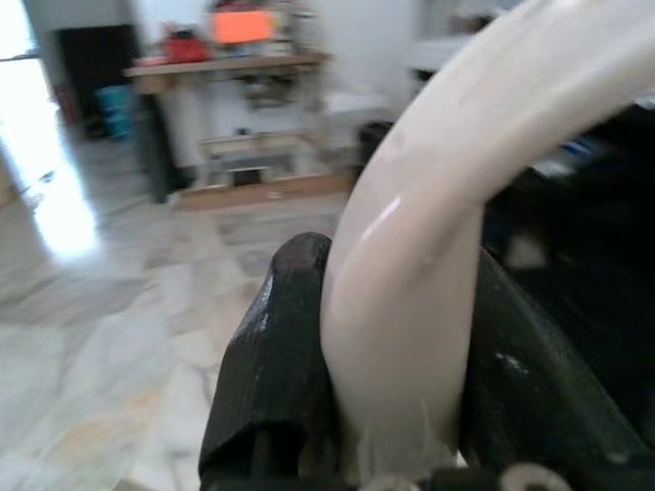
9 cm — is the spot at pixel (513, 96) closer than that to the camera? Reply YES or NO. YES
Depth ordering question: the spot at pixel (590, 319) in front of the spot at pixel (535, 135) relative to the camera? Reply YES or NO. NO
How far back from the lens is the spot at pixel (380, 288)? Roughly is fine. approx. 8 cm
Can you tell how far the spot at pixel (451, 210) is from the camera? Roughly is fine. approx. 8 cm
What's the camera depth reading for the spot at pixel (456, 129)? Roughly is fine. approx. 8 cm
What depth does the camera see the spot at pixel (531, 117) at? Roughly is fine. approx. 7 cm
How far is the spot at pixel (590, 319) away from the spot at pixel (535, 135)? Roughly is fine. approx. 96 cm
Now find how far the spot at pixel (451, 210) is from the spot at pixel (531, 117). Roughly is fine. approx. 2 cm
